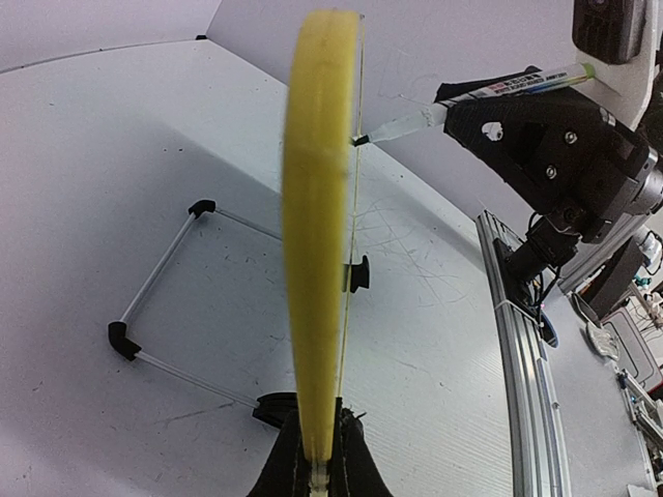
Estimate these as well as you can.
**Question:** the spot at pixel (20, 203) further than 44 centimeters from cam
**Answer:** no

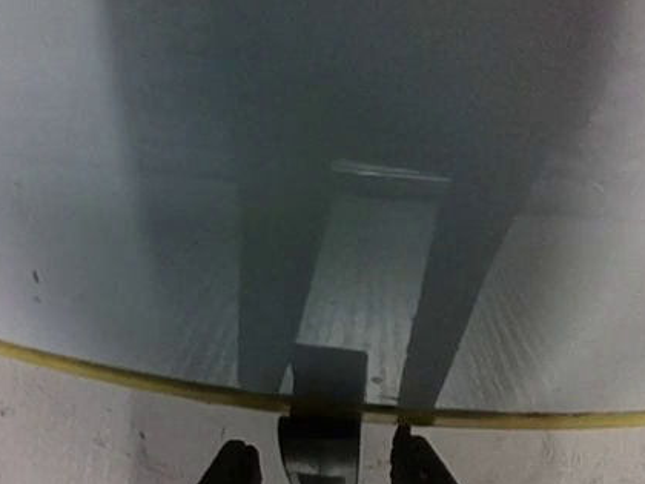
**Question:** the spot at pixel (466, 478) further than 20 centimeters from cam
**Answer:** no

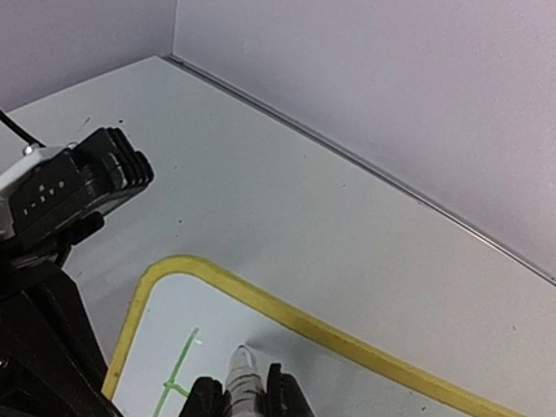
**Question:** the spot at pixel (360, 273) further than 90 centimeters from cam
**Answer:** no

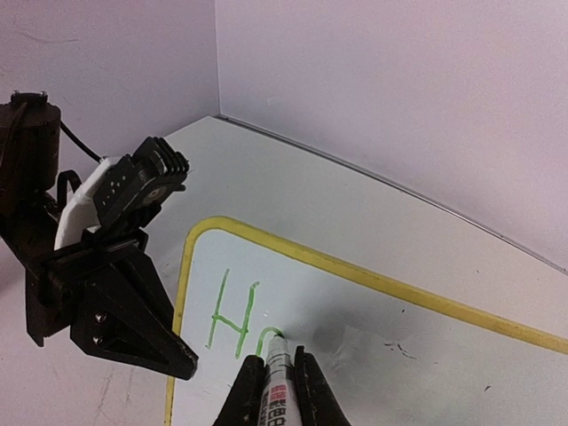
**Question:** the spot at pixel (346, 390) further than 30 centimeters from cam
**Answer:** no

